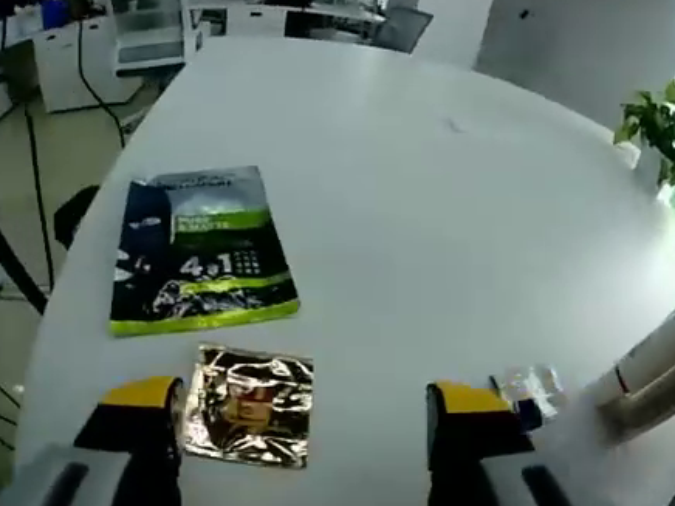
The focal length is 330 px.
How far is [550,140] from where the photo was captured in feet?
1.924

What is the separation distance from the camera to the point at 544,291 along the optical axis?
9.75 inches

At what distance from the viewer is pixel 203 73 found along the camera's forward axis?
18.66 inches

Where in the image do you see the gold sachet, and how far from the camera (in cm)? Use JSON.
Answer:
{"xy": [251, 404], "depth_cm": 15.0}

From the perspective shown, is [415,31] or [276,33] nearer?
[415,31]

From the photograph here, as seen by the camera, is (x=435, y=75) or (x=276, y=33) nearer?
(x=435, y=75)

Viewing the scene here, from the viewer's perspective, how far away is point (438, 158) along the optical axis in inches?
14.63

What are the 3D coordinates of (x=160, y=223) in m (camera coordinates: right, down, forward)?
(-0.131, -0.021, 0.217)

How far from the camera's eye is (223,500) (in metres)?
0.114

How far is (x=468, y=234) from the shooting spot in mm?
279

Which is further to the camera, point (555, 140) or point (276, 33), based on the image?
point (276, 33)

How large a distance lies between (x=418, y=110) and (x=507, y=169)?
17.7cm

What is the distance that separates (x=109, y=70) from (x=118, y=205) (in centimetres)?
235.9

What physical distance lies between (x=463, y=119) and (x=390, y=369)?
0.478m

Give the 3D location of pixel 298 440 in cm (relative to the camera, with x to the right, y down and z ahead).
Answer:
(-1.7, 9.3, 14.2)

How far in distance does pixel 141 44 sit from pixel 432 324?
1873 millimetres

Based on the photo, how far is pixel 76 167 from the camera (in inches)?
54.48

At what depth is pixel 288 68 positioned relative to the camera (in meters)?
0.541
